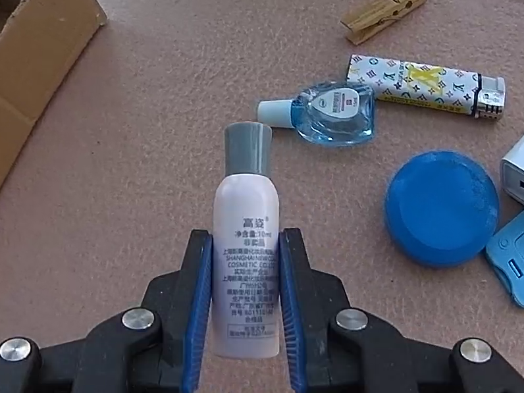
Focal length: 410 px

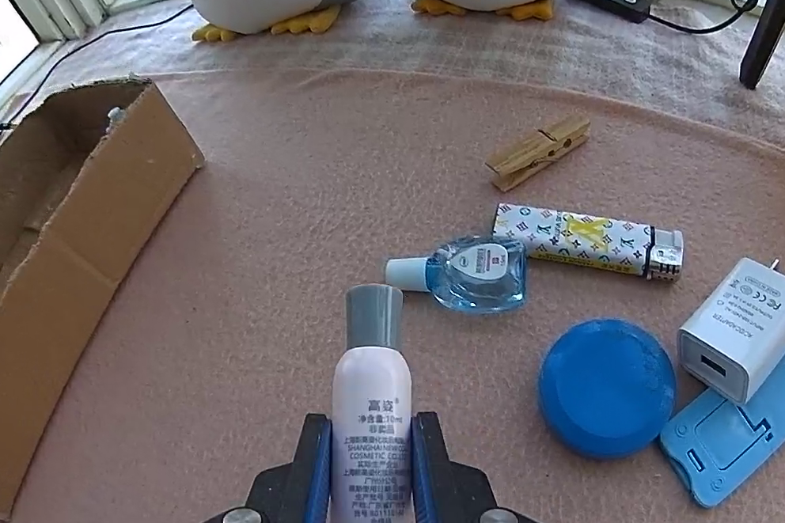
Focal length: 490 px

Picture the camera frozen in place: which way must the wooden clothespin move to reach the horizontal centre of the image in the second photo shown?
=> left
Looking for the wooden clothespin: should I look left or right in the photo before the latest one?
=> right
